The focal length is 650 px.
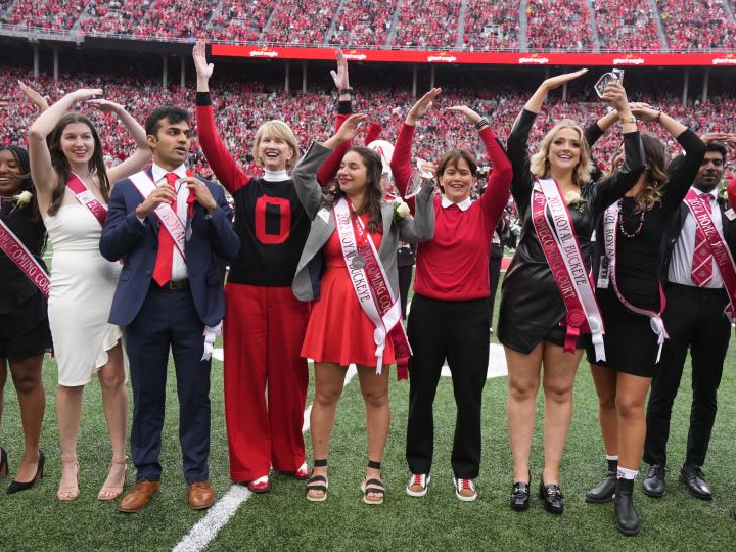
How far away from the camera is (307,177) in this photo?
3639 mm

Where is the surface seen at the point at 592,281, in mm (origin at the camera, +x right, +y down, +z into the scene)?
(1189, 30, 3395)

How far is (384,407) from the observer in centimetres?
370

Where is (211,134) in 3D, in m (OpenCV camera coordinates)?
(-0.85, -0.77, 3.61)

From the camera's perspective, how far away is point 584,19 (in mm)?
34813

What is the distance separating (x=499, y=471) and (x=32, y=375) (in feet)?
9.19

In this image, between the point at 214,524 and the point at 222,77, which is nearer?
the point at 214,524

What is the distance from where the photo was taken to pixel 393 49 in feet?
106

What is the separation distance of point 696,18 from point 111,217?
124ft

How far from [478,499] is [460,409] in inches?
20.1

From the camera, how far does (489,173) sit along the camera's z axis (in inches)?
142

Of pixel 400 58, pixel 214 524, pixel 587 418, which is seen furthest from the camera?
pixel 400 58

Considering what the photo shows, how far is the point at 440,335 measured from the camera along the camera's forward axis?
3.60 metres

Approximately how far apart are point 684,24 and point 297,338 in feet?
121

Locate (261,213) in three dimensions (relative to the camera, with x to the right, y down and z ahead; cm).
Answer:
(-60, -35, 370)

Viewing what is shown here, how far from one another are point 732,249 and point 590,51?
3151 centimetres

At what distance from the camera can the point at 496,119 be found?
3237cm

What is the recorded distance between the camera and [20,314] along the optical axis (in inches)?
147

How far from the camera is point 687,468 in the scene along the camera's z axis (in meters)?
3.84

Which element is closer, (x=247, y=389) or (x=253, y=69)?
(x=247, y=389)

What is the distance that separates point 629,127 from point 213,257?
7.60 ft

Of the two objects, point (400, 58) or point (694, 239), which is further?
point (400, 58)

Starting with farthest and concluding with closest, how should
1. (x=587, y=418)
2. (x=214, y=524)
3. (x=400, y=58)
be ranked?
(x=400, y=58)
(x=587, y=418)
(x=214, y=524)
